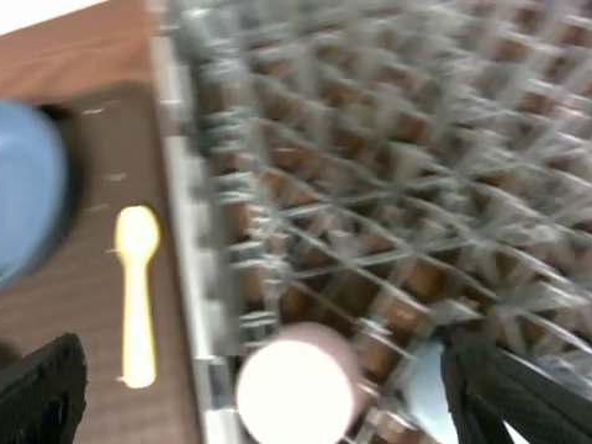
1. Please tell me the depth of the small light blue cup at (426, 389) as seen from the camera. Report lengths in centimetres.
30.2 cm
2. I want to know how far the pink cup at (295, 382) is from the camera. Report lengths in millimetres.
208 mm
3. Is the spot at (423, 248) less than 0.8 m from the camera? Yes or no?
yes
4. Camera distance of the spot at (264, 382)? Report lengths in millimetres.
211 mm
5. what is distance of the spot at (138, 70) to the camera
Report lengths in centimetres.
42.5 cm
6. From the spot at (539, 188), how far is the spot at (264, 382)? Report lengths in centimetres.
27.0 cm
